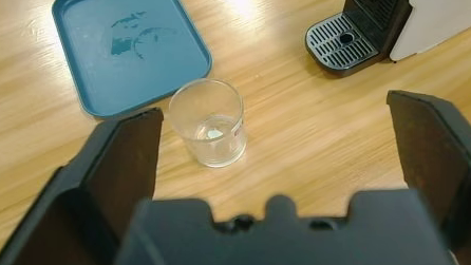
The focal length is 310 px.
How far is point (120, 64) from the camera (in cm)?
42.3
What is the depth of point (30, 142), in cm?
37.8
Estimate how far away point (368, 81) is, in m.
0.418
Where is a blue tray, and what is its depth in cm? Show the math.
Pixel: (132, 43)
Opposite edges: (68, 62), (189, 18)
Apparent size = √((189 − 68)² + (62 − 18)²) = 129 px
Physical size ≈ 17.3 cm
Distance from the camera = focal length × physical size ÷ apparent size = 310 × 17.3 ÷ 129 = 41.6 cm
